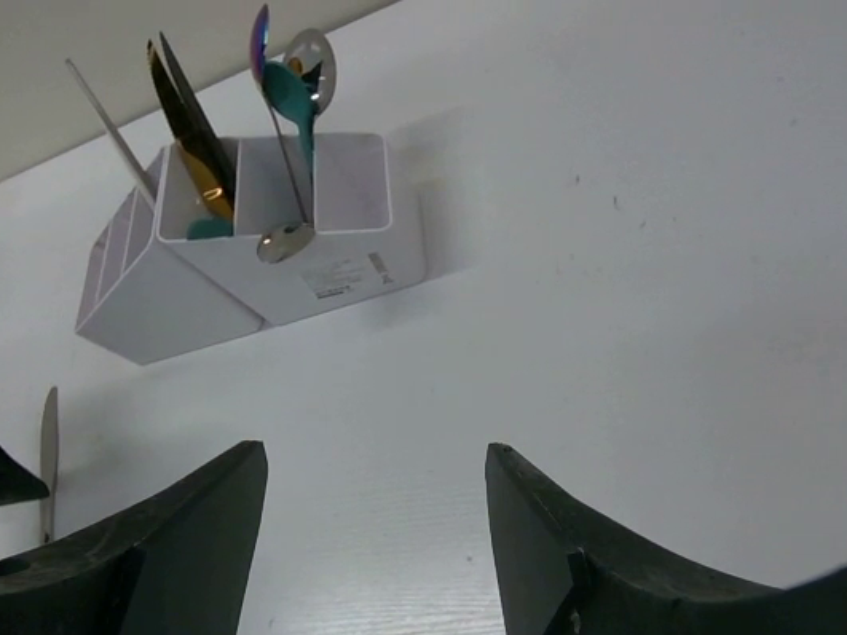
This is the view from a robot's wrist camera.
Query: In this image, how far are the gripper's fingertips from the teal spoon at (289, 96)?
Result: Something like 14.4 inches.
